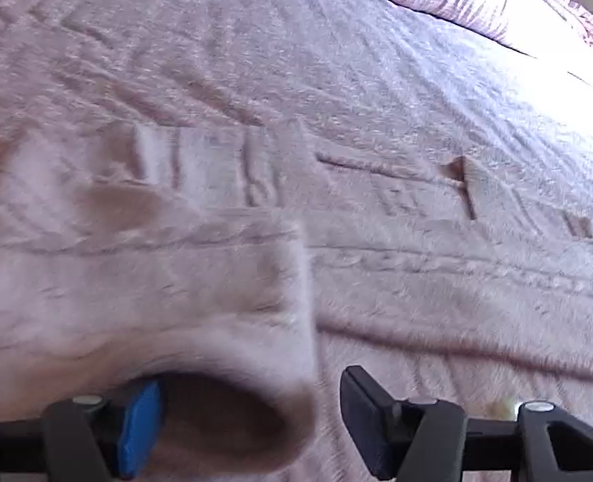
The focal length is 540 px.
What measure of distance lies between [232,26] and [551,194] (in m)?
0.426

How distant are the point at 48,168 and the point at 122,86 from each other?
0.157 meters

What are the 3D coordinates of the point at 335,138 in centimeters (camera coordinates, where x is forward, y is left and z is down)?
(43.0, -3.2, -8.3)

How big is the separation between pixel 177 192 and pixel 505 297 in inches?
7.74

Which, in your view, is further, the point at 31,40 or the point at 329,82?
the point at 329,82

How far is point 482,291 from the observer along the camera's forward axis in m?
0.283

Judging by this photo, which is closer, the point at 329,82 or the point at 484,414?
the point at 484,414

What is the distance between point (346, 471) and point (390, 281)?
4.32 inches

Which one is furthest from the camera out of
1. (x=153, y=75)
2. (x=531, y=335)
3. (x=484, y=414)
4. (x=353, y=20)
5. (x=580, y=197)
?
(x=353, y=20)

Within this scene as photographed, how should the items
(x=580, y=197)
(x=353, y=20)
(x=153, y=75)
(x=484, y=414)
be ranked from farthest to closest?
(x=353, y=20) → (x=580, y=197) → (x=153, y=75) → (x=484, y=414)

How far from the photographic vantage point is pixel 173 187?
0.303 meters

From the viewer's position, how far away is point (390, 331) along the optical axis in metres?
0.246

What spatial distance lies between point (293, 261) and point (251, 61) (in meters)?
0.360

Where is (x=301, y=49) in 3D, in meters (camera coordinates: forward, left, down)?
(0.618, -0.009, -0.231)

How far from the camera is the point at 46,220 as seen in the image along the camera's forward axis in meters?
0.241

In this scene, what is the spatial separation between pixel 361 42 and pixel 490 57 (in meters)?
0.423

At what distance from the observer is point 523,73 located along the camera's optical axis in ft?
3.361

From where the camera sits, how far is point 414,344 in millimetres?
249

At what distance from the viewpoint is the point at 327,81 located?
1.788 feet

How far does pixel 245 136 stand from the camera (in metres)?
0.365

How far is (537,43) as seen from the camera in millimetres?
1233

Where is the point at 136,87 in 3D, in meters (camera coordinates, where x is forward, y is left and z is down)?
(0.410, 0.129, -0.126)
